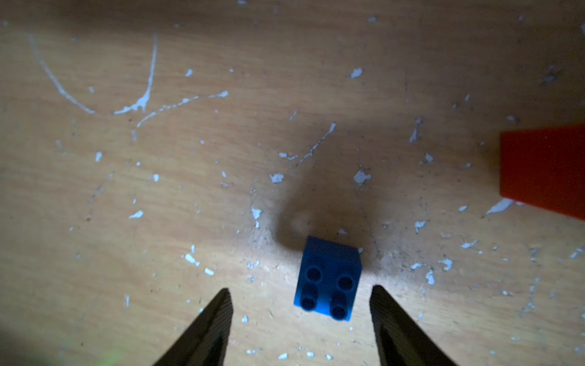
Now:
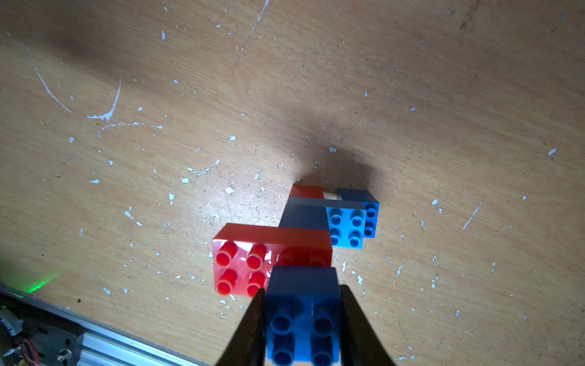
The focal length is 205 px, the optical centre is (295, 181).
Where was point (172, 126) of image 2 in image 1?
[244, 85]
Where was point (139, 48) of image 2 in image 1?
out of view
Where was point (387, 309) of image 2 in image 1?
out of view
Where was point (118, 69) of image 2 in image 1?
[150, 18]
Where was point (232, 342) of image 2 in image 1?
on the gripper
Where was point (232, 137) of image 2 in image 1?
[356, 71]
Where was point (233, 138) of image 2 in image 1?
[357, 72]
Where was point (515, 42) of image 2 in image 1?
out of view
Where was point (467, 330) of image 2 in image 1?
out of view
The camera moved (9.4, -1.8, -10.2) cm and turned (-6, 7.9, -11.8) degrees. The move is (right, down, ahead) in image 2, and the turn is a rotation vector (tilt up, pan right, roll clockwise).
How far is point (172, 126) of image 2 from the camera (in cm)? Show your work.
Same point in image 1: (244, 85)
Lens distortion: small, but non-square pixels can throw off triangulation
Depth: about 21.2 cm
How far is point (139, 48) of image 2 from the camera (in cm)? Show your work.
Same point in image 1: out of view, so can't triangulate
Depth: about 19.8 cm
